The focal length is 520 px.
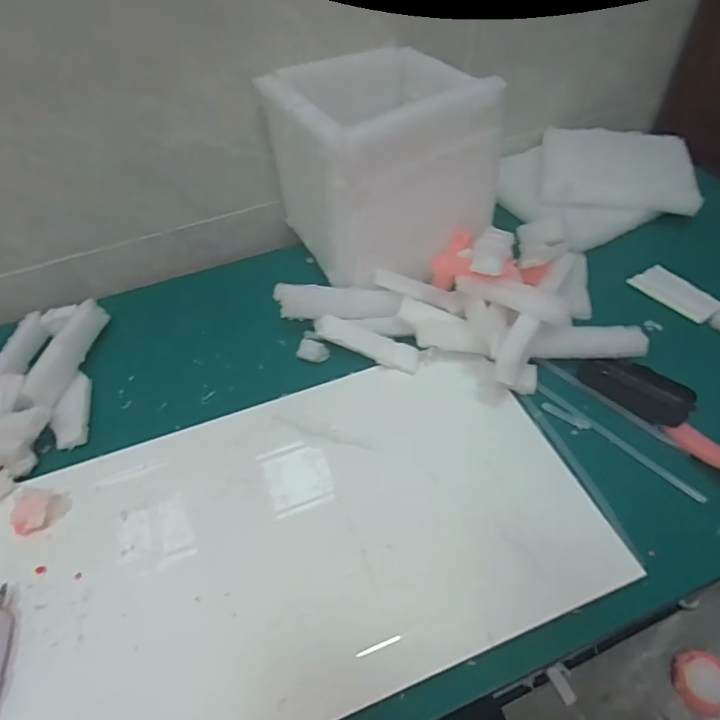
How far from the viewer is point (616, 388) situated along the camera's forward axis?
561 millimetres

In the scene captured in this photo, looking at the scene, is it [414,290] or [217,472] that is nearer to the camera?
[217,472]

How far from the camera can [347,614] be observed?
423 millimetres

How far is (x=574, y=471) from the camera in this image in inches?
19.76

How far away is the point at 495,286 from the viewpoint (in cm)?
54.4

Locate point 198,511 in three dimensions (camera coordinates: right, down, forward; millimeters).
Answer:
(-152, 142, 493)

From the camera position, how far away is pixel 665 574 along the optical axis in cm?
43.3

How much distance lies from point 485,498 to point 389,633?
14.8 cm

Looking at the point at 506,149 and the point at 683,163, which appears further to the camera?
the point at 506,149

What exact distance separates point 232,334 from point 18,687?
397 millimetres

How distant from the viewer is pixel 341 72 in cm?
64.7

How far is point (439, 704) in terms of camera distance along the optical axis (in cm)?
39.2

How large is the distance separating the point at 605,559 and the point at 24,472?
554 millimetres

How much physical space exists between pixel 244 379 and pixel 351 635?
310 mm

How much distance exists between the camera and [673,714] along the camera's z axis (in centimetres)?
98.9

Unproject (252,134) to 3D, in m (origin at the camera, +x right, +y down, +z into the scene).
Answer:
(-0.142, -0.299, 0.696)

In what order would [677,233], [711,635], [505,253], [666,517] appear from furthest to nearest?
[711,635] > [677,233] > [505,253] > [666,517]

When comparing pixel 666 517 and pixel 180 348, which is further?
pixel 180 348

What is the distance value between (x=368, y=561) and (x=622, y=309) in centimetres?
45.1

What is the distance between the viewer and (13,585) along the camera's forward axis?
451 millimetres

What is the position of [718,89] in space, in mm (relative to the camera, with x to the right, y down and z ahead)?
(565, -427, 827)

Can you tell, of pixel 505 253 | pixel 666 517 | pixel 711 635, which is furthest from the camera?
pixel 711 635

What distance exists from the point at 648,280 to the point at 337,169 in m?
0.431
